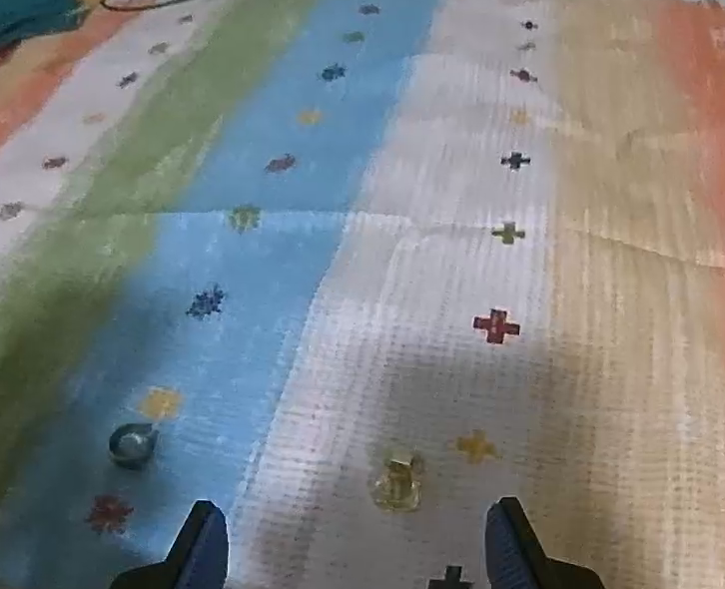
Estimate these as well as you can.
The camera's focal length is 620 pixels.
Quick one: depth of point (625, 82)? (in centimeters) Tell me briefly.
About 39.6 cm from the camera.

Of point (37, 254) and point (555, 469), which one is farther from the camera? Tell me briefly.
Point (37, 254), by depth.

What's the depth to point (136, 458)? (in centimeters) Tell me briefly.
24.3 cm, roughly.

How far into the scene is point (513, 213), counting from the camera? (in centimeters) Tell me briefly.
30.7 cm from the camera.

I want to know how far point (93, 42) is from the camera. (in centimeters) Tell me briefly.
About 57.8 cm from the camera.

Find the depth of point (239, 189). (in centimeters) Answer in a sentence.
The camera is 35.7 cm from point (239, 189).

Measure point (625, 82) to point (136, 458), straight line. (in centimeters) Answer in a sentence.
It comes to 39.3 cm.

